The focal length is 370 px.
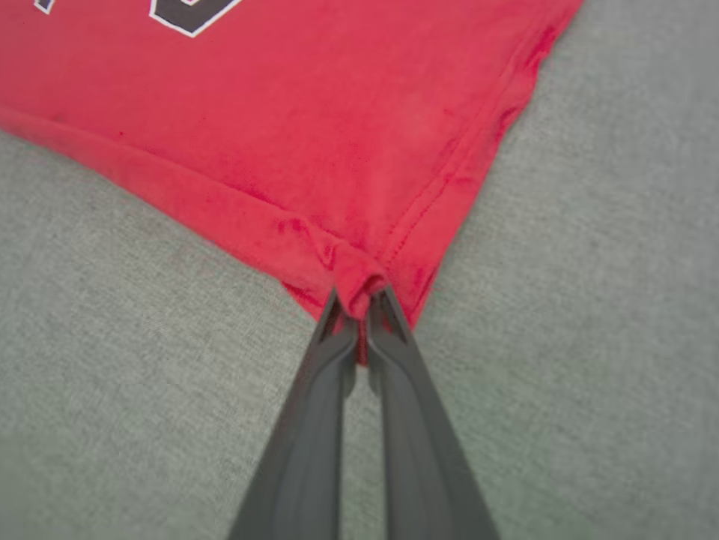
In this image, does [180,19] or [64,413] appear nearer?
[64,413]

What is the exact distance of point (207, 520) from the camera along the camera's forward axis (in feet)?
0.416

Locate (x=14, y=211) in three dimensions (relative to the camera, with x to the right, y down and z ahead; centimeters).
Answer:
(-15.1, -2.6, 15.5)

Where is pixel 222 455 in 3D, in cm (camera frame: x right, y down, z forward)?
(-4.9, 6.6, 13.0)

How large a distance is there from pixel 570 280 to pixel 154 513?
17.6cm

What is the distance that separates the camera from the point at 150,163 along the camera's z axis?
5.69 inches

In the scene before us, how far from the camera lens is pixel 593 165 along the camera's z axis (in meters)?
0.156

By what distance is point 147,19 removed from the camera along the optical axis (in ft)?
0.558

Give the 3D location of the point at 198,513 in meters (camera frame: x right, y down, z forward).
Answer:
(-0.057, 0.086, 0.128)

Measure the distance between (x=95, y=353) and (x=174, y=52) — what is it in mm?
135

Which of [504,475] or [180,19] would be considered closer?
[504,475]

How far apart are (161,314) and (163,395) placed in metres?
0.030

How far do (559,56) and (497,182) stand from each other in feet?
0.262

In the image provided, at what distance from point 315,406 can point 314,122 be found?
4.85 inches

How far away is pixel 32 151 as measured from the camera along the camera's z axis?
160 mm

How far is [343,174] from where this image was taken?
148 mm

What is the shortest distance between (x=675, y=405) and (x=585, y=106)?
0.129m

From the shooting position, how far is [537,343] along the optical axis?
0.136m

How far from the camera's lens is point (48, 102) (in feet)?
0.520

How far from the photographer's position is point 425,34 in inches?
6.48
